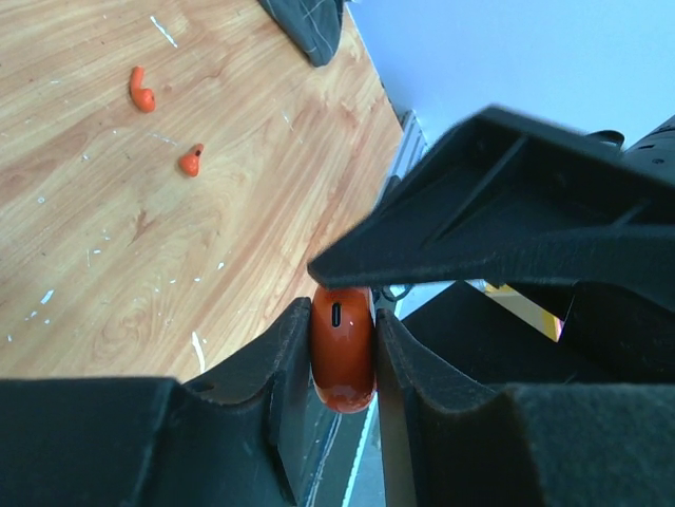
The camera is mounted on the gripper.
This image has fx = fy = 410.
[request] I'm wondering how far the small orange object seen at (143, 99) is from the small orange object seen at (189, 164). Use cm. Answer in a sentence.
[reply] The distance separating the small orange object seen at (189, 164) and the small orange object seen at (143, 99) is roughly 5.2cm.
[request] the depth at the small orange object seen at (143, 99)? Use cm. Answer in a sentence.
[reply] The image puts the small orange object seen at (143, 99) at a depth of 28.3cm.
